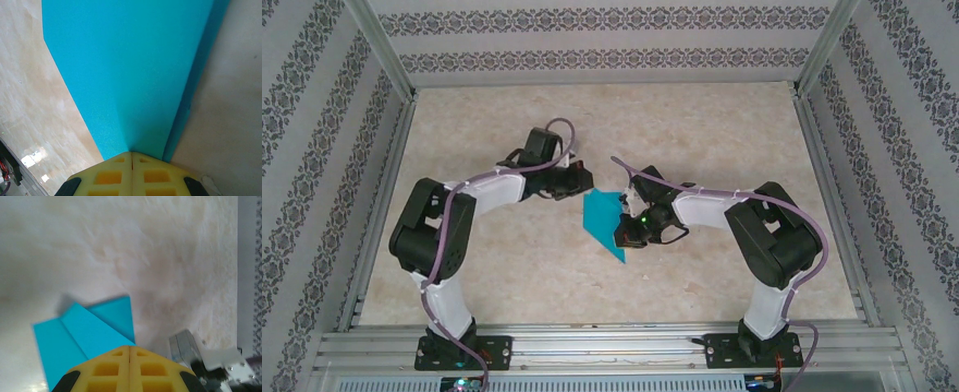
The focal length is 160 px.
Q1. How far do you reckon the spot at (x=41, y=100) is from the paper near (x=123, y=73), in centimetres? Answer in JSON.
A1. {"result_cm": 10.3}

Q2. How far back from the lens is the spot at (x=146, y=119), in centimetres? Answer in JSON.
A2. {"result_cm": 7.6}

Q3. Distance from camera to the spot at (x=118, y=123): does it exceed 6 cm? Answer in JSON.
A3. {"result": true}

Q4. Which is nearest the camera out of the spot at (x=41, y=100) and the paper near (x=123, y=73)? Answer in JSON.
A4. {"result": "paper near (x=123, y=73)"}

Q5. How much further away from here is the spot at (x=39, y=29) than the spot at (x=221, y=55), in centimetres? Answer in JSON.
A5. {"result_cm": 5.7}

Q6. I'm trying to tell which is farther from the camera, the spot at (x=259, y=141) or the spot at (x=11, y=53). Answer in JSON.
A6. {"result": "spot at (x=11, y=53)"}

